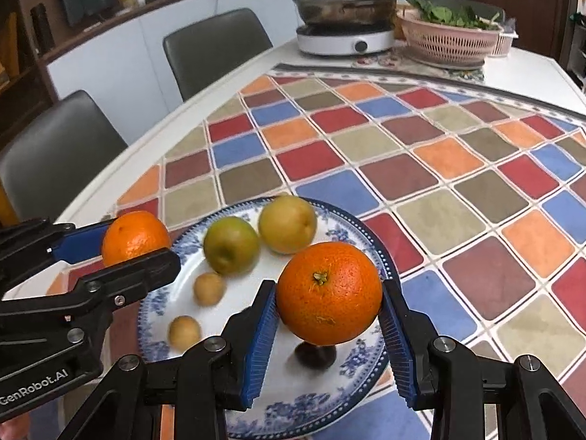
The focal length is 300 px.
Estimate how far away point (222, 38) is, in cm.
76.0
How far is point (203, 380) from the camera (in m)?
0.062
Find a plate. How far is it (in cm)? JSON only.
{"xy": [298, 402], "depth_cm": 16.3}
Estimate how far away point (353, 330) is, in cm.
10.3
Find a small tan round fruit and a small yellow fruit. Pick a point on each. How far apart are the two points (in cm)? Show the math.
Small tan round fruit: at (209, 288), depth ≈ 21.7 cm
Small yellow fruit: at (287, 224), depth ≈ 23.5 cm
Gap across the image ≈ 8.0 cm
Depth gap = 23.5 - 21.7 = 1.8 cm
Total distance = sqrt(gap across the image^2 + depth gap^2) = sqrt(8.0^2 + 1.8^2) = 8.2 cm
